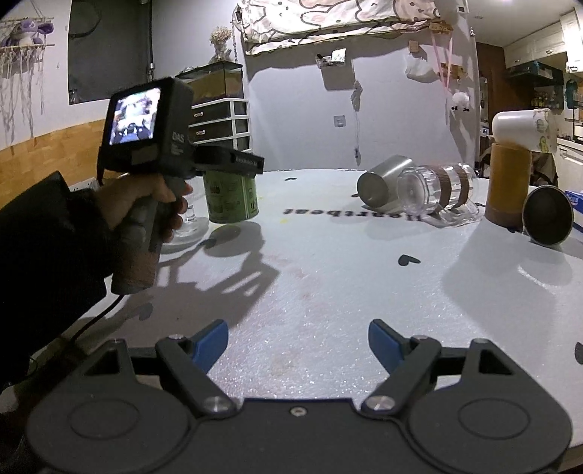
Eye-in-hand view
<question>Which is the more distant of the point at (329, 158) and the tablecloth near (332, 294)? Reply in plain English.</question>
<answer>Of the point at (329, 158) and the tablecloth near (332, 294), the one sitting further away is the point at (329, 158).</answer>
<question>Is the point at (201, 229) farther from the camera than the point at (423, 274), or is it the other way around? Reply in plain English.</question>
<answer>Of the point at (201, 229) and the point at (423, 274), the one farther from the camera is the point at (201, 229).</answer>
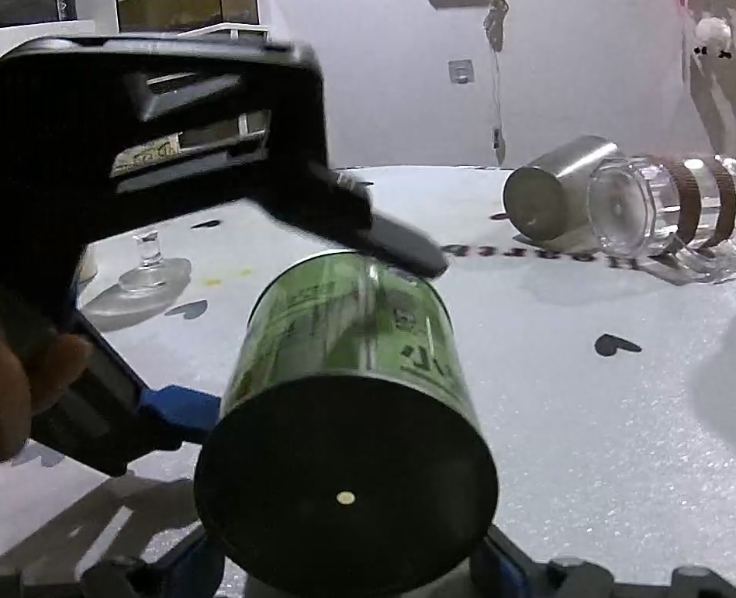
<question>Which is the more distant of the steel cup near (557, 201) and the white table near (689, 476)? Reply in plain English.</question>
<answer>Of the steel cup near (557, 201) and the white table near (689, 476), the one sitting further away is the steel cup.</answer>
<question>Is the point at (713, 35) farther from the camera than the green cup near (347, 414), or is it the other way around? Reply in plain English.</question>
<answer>Of the point at (713, 35) and the green cup near (347, 414), the one farther from the camera is the point at (713, 35).</answer>
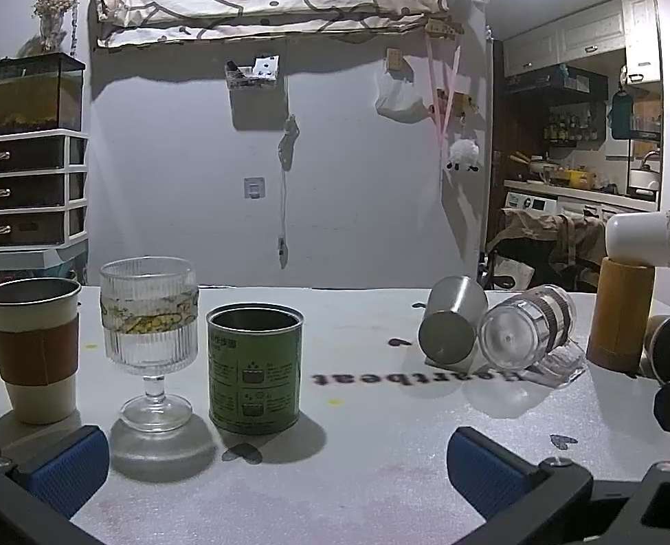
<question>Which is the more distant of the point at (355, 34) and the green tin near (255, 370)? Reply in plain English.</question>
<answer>Of the point at (355, 34) and the green tin near (255, 370), the one sitting further away is the point at (355, 34).</answer>
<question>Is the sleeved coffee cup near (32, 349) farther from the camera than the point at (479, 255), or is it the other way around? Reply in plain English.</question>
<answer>Of the sleeved coffee cup near (32, 349) and the point at (479, 255), the one farther from the camera is the point at (479, 255).</answer>
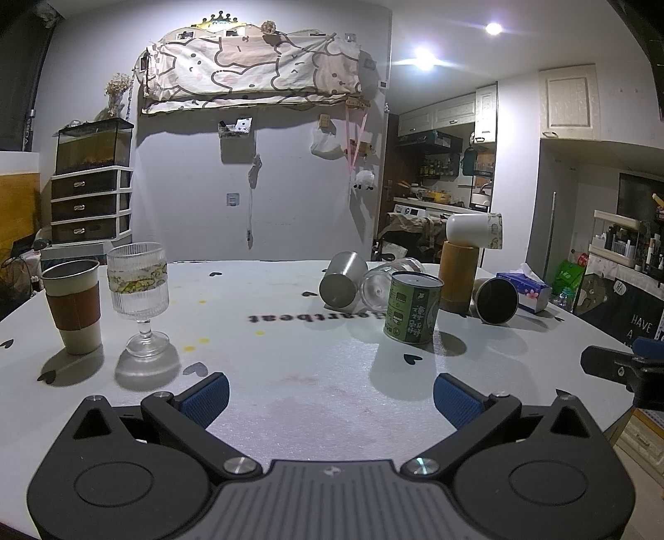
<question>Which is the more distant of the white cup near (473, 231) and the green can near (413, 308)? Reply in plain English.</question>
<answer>Of the white cup near (473, 231) and the green can near (413, 308), the one sitting further away is the white cup.</answer>
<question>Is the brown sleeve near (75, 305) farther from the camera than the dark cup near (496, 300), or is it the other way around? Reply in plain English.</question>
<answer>Of the brown sleeve near (75, 305) and the dark cup near (496, 300), the one farther from the camera is the dark cup.</answer>
